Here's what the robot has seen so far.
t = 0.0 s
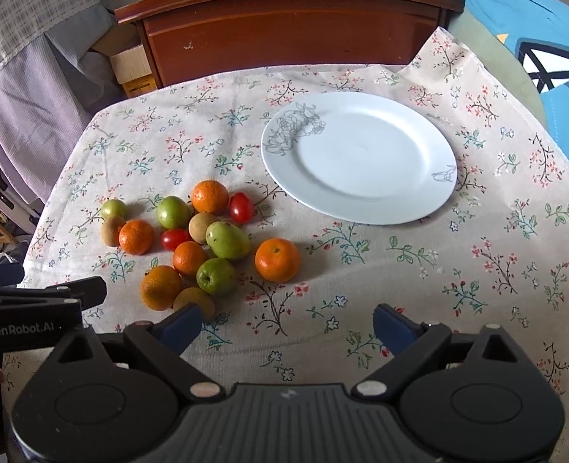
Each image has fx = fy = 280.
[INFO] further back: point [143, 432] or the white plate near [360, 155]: the white plate near [360, 155]
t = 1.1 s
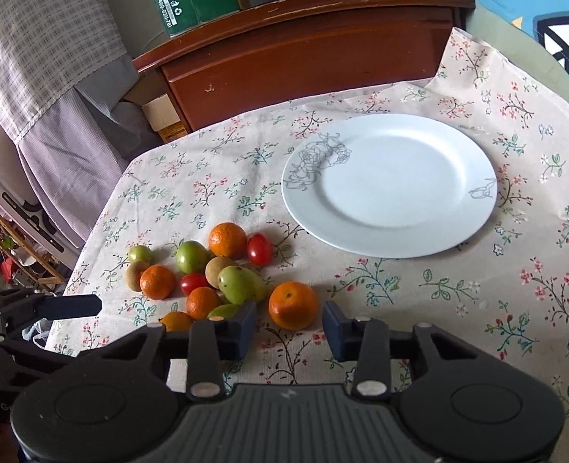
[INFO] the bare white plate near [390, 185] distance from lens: 242 mm
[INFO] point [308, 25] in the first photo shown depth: 319 mm
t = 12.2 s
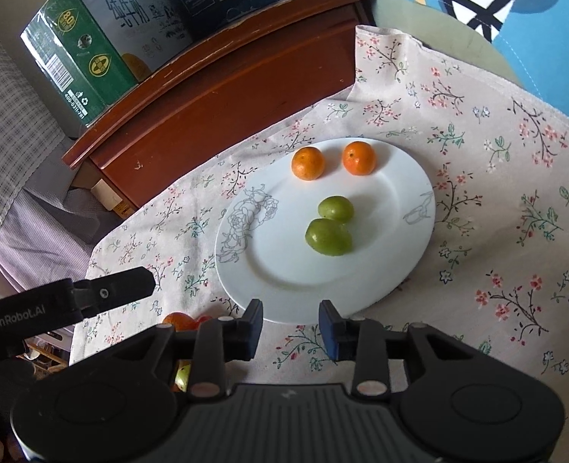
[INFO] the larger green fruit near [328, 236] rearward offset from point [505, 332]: 81 mm
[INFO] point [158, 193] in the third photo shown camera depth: 421 mm
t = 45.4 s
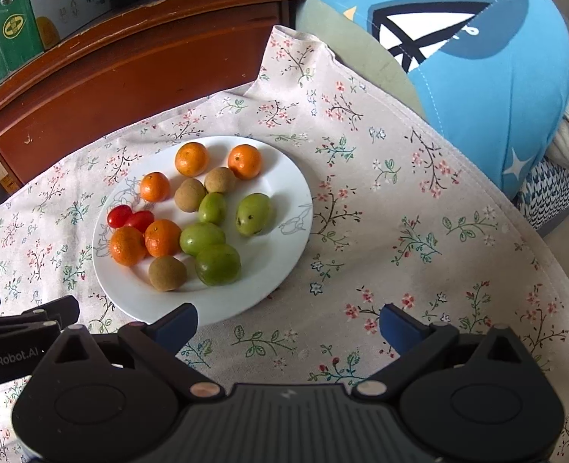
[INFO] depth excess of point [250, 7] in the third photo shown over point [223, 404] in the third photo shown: 359 mm
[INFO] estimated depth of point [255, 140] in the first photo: 303 mm
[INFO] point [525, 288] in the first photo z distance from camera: 185 mm
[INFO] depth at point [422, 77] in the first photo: 349 mm
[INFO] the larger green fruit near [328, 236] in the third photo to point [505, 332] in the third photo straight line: 146 mm
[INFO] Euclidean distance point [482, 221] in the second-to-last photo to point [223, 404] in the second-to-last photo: 215 mm
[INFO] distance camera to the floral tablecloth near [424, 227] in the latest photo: 210 mm
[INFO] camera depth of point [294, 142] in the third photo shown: 352 mm
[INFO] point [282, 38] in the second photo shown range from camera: 314 mm
